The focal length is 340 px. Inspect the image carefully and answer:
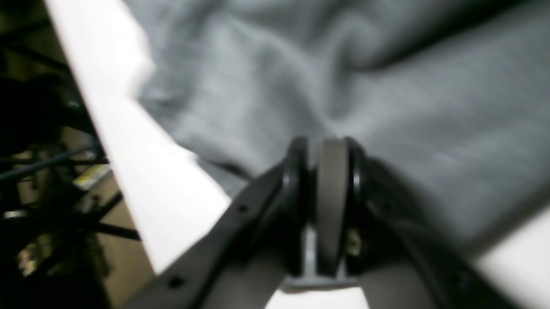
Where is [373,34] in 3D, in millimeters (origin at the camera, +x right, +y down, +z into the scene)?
(36, -43, 119)

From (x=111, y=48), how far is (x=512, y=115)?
31.5 cm

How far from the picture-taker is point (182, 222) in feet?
0.849

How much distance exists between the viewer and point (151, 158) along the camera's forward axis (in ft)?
0.939

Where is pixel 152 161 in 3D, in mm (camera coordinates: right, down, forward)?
(-97, 6, 285)

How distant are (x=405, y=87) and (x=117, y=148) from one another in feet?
0.960

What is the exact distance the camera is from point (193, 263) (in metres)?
0.069

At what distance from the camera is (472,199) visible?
0.098 m

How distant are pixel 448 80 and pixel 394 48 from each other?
0.075 ft

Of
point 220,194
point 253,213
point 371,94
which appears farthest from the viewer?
point 220,194

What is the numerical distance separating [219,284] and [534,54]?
0.100m

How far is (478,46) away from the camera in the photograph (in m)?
0.096

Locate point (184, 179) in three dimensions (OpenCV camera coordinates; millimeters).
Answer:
(-63, 19, 249)

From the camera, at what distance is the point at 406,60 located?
11.5cm

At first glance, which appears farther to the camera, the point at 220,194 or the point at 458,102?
the point at 220,194

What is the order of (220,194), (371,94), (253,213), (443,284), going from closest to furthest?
(443,284) → (253,213) → (371,94) → (220,194)

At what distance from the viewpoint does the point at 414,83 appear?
0.365 feet

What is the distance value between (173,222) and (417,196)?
0.209 m

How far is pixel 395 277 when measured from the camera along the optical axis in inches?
2.83

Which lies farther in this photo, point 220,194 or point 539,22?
point 220,194

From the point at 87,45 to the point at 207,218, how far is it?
233 millimetres

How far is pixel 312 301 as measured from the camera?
0.540 ft

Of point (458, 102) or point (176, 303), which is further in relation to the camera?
point (458, 102)
